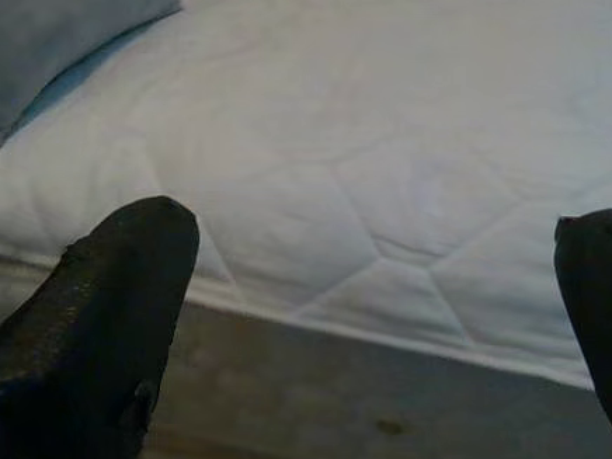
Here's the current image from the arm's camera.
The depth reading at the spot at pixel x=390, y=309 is 16.2 inches.
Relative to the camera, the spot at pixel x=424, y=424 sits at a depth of 18.8 inches.
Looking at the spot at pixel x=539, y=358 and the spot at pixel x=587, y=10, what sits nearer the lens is the spot at pixel x=539, y=358.
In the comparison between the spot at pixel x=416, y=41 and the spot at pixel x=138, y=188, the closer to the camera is the spot at pixel x=138, y=188.
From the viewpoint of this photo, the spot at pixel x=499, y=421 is 17.3 inches away.
